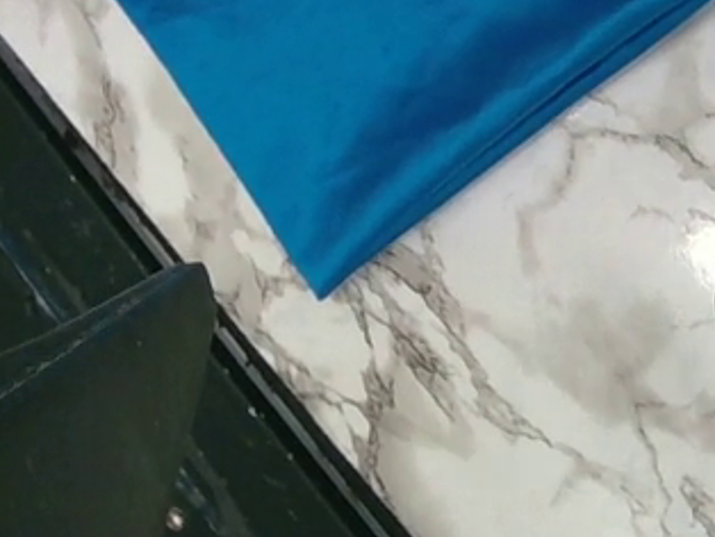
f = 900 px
How much distance separates the camera from the spot at pixel x=151, y=465?
Answer: I'd estimate 13.2 cm.
Seen from the camera, which is farther off, the spot at pixel x=105, y=28 or the spot at pixel x=96, y=447?
Answer: The spot at pixel x=105, y=28.
Given the spot at pixel x=504, y=21 and the spot at pixel x=274, y=494, return the one farther from the camera.
Answer: The spot at pixel x=274, y=494, it's more distant.
